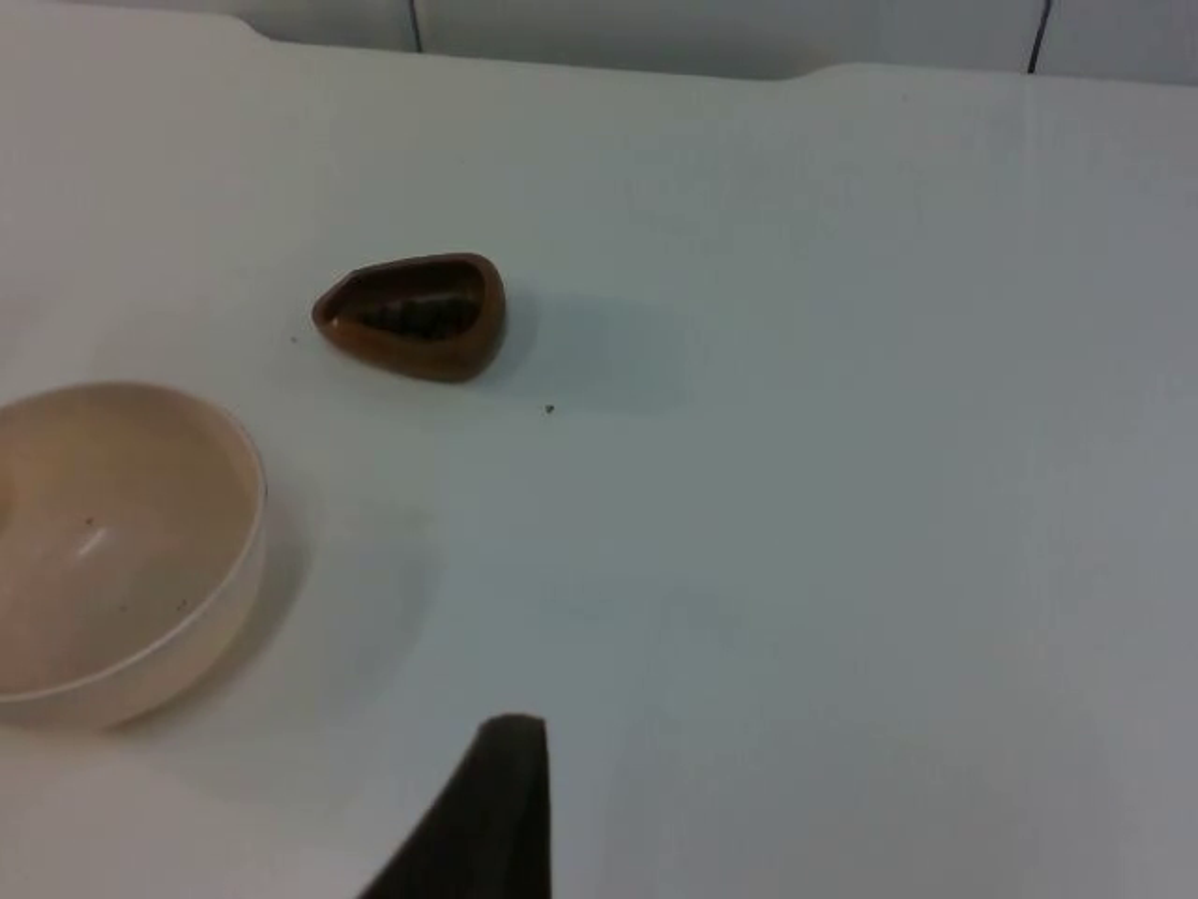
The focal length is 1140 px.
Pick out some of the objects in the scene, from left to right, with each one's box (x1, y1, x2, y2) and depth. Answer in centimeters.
beige bowl: [0, 384, 266, 727]; 49.4 cm
small brown wooden bowl: [313, 253, 505, 382]; 57.3 cm

